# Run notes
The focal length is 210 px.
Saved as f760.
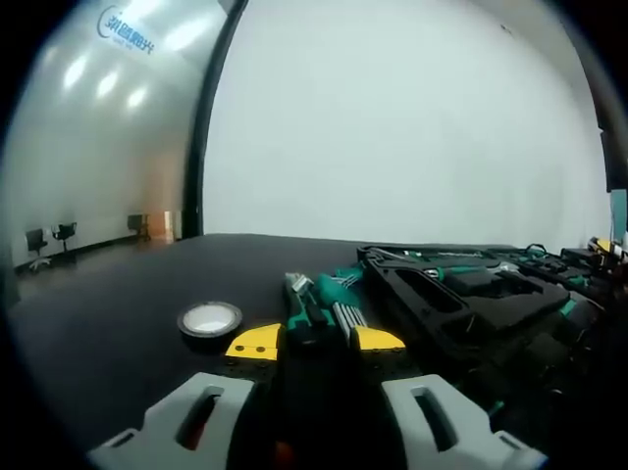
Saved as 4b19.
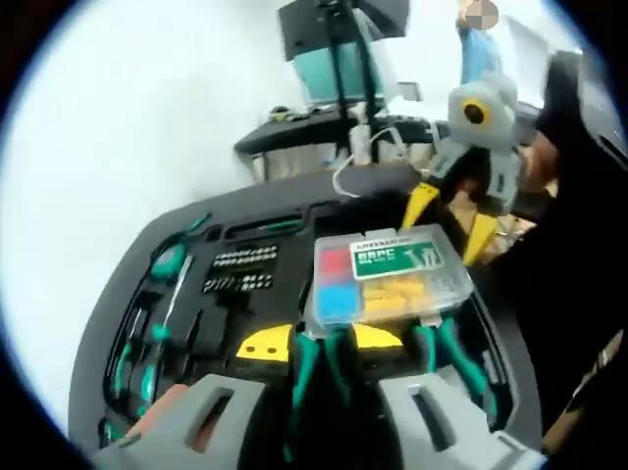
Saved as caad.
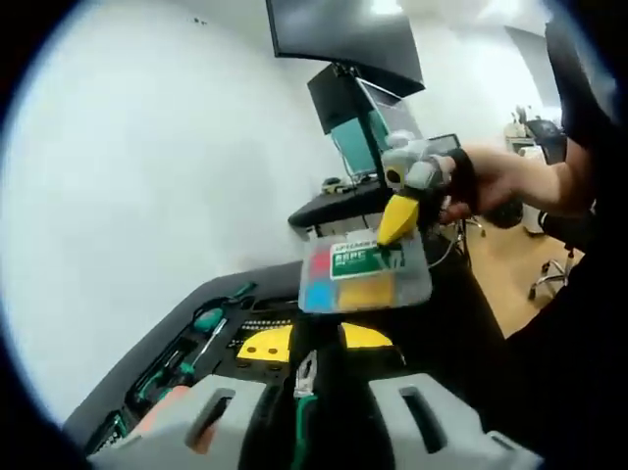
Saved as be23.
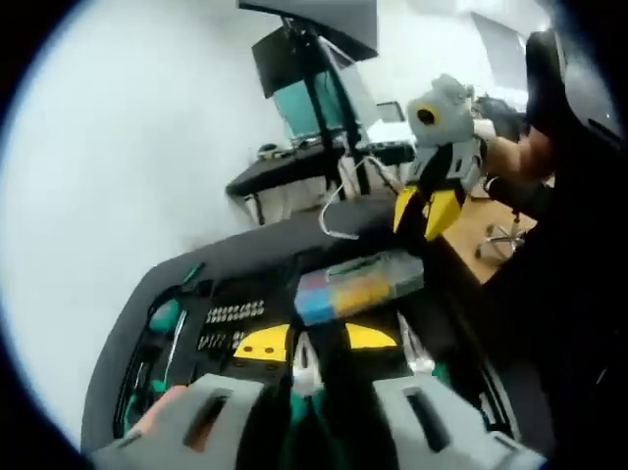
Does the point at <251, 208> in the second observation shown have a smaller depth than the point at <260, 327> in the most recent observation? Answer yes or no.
No.
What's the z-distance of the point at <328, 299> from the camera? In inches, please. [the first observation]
6.7
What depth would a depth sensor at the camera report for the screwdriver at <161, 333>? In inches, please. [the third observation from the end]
5.6
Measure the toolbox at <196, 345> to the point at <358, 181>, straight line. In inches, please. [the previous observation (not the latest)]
56.9
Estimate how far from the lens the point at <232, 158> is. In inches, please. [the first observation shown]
23.6
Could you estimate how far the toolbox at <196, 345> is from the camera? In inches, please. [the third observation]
9.3
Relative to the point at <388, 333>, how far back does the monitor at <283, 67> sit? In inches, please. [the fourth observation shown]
22.3
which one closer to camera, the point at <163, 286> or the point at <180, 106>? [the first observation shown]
point at <163, 286>
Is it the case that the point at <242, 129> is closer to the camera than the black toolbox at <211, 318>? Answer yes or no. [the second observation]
No.
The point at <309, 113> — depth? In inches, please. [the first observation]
22.4
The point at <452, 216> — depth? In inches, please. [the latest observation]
6.2
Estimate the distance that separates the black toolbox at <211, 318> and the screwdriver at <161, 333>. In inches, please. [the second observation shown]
2.5
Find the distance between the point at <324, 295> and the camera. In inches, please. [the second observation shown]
5.6
